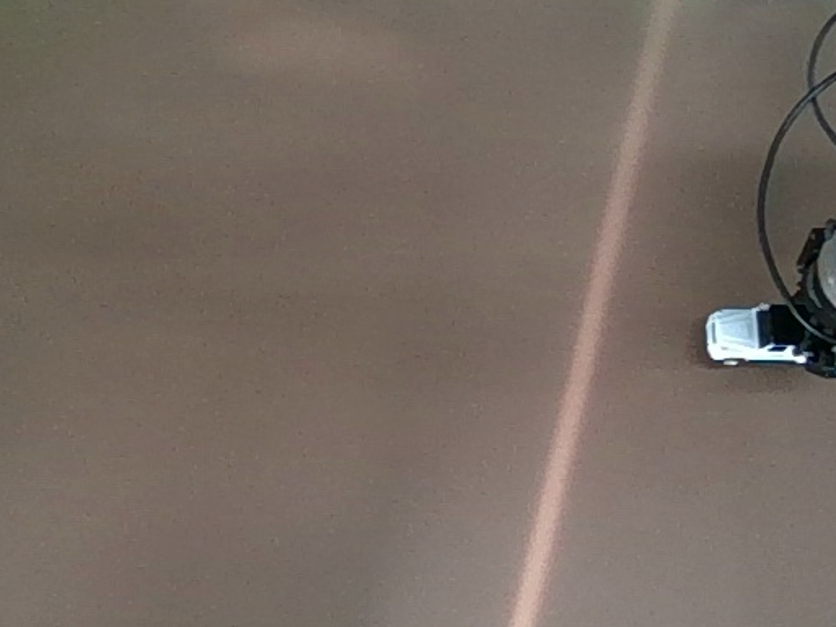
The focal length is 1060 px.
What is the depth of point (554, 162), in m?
1.169
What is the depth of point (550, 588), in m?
1.027
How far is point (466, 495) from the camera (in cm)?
105.5
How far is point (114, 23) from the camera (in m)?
1.225
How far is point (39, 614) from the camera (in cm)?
101.6
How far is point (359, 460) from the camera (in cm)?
106.6
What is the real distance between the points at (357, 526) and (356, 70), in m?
0.516
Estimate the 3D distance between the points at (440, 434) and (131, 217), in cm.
40.5
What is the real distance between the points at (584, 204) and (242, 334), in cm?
39.8
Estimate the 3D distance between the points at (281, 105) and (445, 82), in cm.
18.8
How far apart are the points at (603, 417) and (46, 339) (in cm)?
57.8
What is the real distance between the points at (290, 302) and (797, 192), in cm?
56.7
